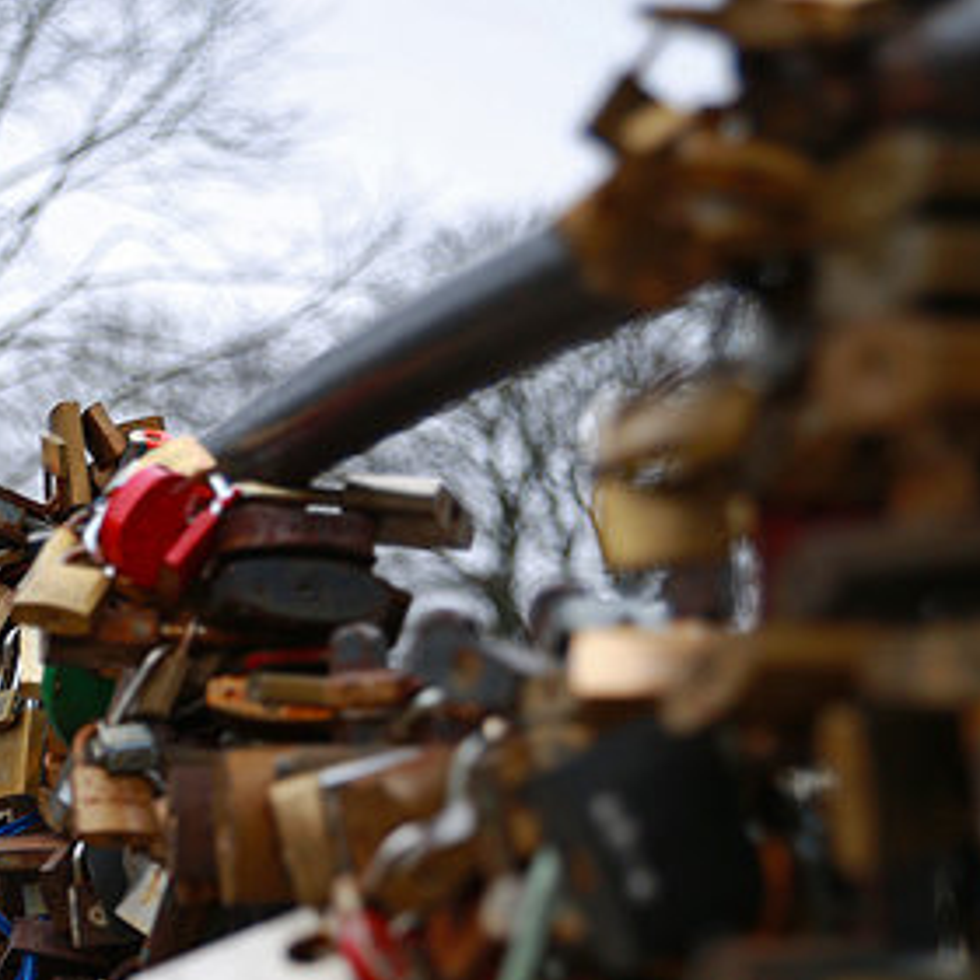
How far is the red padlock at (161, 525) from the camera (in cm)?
244.5
